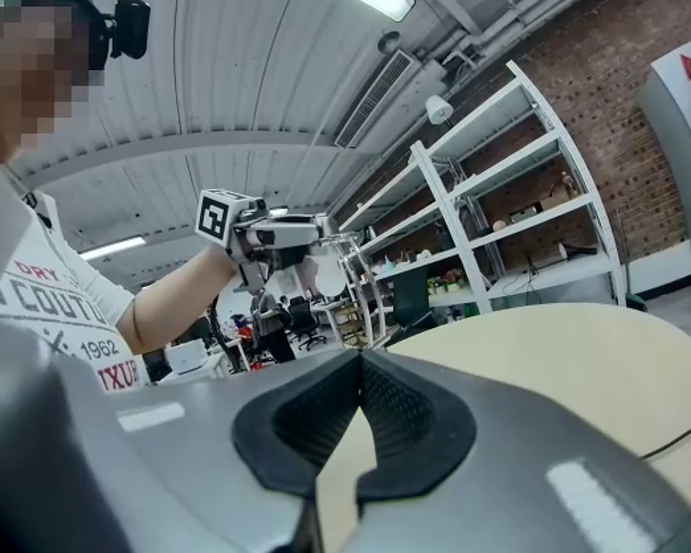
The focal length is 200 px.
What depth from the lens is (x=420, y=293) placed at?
1.525 m

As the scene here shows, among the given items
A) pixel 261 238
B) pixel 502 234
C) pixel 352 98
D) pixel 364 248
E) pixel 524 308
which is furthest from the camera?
pixel 364 248

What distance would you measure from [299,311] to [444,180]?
3.788m

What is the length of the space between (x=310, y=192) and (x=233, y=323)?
9.283 ft

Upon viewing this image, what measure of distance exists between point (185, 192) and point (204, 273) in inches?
111.13

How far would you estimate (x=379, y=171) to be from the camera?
260.6 centimetres

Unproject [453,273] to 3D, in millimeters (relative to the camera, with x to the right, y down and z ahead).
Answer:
(1047, -17, 1789)

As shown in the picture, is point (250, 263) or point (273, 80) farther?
point (273, 80)

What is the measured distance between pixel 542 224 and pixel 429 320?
130.3 cm

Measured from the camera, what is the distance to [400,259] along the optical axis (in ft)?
7.534

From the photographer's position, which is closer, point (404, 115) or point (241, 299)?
point (404, 115)

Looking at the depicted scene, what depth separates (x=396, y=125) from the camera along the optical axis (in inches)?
70.28

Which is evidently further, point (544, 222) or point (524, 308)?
point (544, 222)

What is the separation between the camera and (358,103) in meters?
1.614

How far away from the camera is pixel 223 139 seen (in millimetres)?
1494

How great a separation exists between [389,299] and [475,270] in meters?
1.222

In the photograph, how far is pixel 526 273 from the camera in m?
1.216

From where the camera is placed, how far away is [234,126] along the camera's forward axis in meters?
1.511

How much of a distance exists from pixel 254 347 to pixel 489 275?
12.593 ft

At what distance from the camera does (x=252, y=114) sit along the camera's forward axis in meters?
1.452

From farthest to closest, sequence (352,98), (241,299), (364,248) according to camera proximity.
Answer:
(241,299) > (364,248) > (352,98)

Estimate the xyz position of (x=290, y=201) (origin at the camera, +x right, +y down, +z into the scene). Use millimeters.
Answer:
(-1033, -1362, 3492)

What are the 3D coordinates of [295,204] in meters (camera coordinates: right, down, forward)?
(-0.980, -1.382, 3.686)
